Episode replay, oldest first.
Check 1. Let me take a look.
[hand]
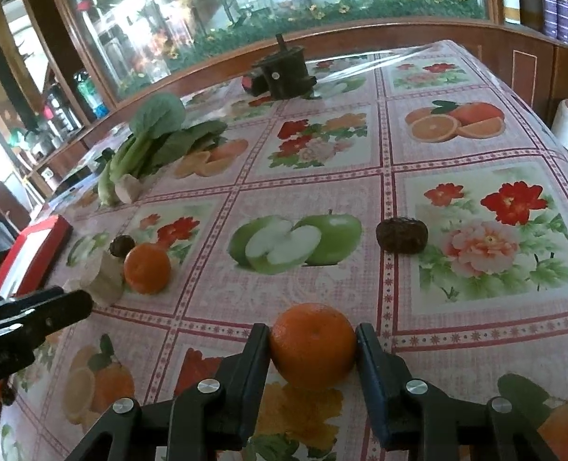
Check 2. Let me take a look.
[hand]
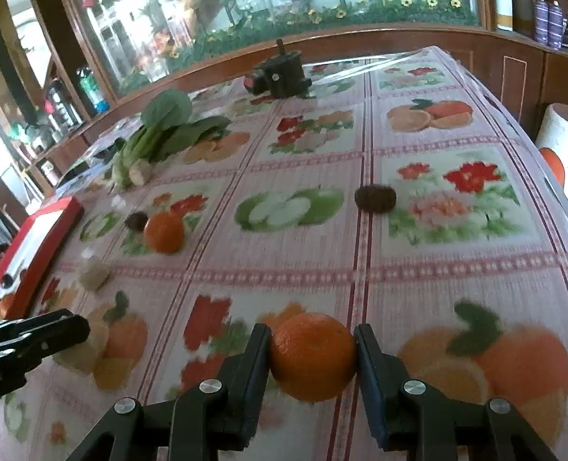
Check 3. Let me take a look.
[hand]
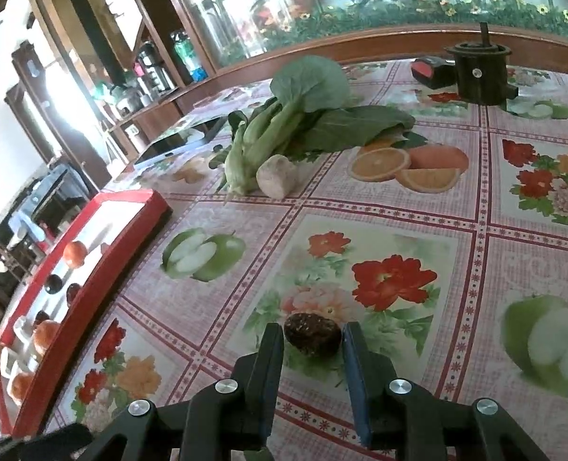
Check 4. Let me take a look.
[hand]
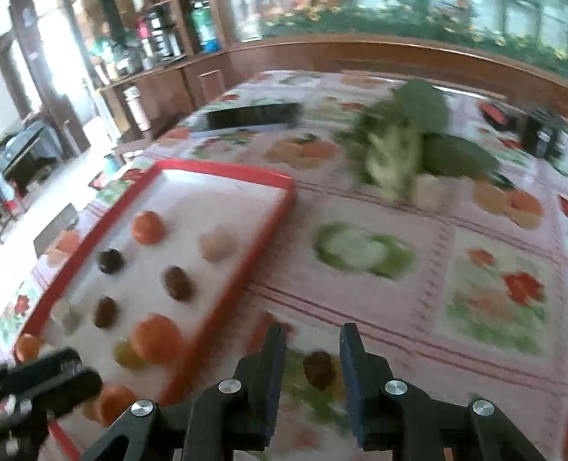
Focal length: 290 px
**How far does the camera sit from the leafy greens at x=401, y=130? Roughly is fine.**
Approximately 0.27 metres.

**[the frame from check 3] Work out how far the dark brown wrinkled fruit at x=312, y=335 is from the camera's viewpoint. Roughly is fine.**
0.12 metres from the camera.

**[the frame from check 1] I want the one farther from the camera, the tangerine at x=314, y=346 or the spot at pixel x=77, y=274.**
The spot at pixel x=77, y=274 is the farther one.

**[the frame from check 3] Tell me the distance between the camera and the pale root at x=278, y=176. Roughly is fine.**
Roughly 0.21 metres from the viewpoint.

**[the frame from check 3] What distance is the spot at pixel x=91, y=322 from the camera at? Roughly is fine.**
Around 0.21 metres.

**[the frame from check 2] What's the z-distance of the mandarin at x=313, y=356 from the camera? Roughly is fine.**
Maybe 0.10 metres.

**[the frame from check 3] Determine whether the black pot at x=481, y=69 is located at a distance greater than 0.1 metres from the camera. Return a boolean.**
true

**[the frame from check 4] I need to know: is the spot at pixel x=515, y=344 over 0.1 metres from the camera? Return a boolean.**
true

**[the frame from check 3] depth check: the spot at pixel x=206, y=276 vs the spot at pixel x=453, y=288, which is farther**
My answer is the spot at pixel x=206, y=276.

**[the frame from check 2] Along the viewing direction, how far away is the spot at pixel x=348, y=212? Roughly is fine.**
Roughly 0.20 metres from the viewpoint.

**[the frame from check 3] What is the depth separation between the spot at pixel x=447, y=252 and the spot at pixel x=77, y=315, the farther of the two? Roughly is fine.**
0.05 metres behind.

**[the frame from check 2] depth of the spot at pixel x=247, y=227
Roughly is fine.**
Somewhere near 0.22 metres.

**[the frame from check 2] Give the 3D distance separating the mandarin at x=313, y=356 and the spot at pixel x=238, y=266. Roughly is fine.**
I'd say 0.11 metres.

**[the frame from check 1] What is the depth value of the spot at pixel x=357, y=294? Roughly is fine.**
0.14 metres from the camera.

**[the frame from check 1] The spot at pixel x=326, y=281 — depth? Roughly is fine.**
It's 0.15 metres away.

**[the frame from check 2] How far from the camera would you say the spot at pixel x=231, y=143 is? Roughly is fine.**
I'd say 0.33 metres.

